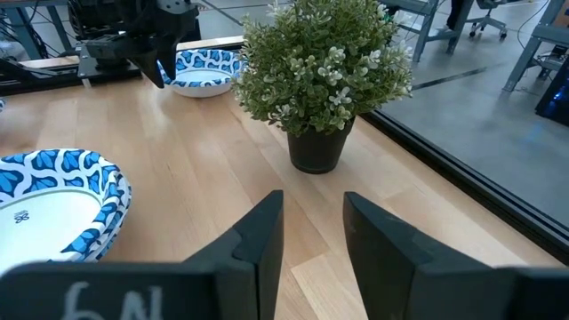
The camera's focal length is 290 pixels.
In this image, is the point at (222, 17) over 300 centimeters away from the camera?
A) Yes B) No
A)
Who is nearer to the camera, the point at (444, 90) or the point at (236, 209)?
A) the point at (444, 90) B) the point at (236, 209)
B)
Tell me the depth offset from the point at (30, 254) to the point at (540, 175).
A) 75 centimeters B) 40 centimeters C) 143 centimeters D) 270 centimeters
C)
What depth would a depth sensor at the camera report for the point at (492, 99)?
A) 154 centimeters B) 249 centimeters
B)
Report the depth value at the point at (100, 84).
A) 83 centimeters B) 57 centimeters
B)
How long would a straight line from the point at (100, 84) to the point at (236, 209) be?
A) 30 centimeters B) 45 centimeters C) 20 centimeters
B)
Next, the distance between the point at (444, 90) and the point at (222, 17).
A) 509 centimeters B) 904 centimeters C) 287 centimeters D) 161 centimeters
C)
